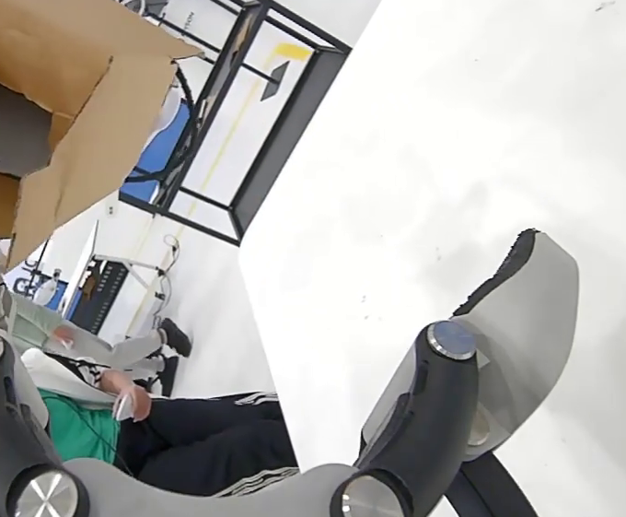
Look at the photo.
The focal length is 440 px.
Q: Estimate the camera's range to the surface at (398, 420). Use inches. Just the number.
A: 3.1
Q: Quick one: the surface at (348, 457) nearer the lens than the surface at (380, 79)?
A: Yes
Q: What's the distance between the surface at (398, 420) and the surface at (546, 495) (inches)? Just the number.
A: 9.9
Q: How far does the surface at (585, 393) lie from the point of view of this shot (inches)? Just the number.
A: 11.0
